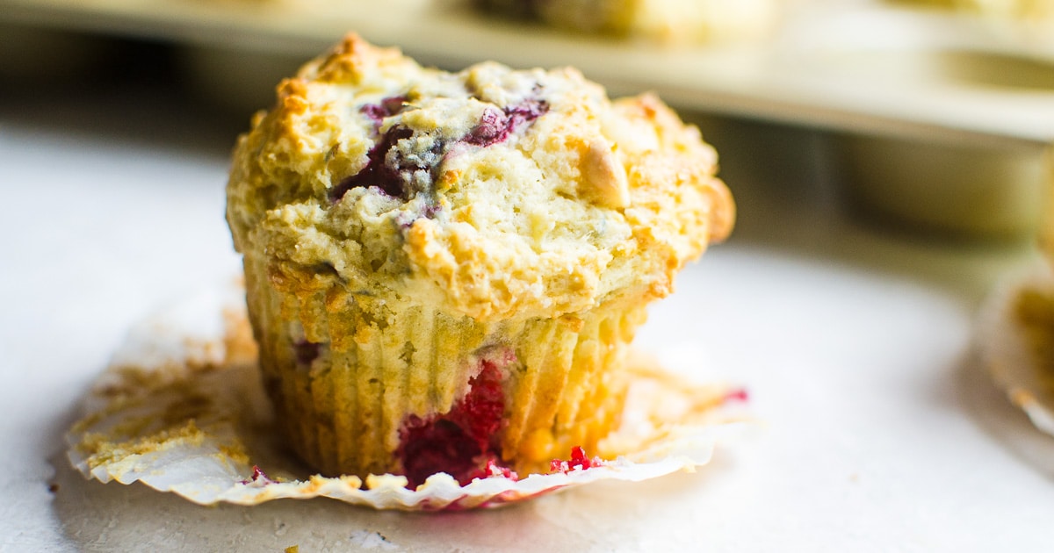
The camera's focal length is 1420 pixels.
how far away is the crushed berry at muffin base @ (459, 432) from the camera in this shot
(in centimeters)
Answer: Around 22.1 centimeters.
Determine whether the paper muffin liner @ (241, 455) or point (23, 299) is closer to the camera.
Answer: It looks like the paper muffin liner @ (241, 455) is nearer.
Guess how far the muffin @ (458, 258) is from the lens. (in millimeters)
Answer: Maybe 201 millimeters.
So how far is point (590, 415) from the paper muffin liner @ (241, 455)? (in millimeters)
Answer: About 55 millimeters apart.
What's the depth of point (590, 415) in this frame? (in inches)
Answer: 9.0 inches, roughly.
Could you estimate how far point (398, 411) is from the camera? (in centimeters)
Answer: About 22.0 centimeters.
